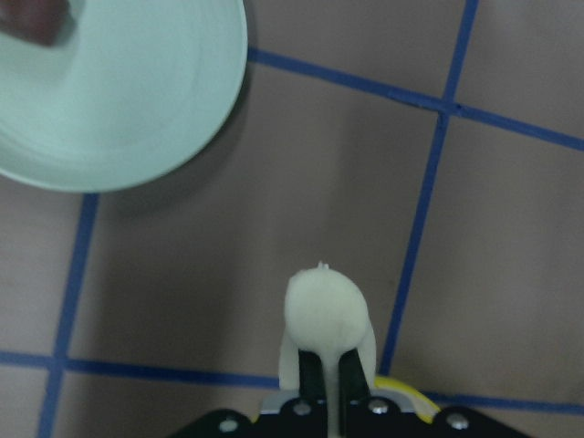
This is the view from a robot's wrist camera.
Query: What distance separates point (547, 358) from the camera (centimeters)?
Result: 37.6 centimeters
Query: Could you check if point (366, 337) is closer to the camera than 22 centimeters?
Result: yep
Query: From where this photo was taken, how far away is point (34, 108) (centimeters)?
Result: 26.5 centimeters
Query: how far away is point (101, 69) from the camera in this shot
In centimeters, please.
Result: 27.4 centimeters
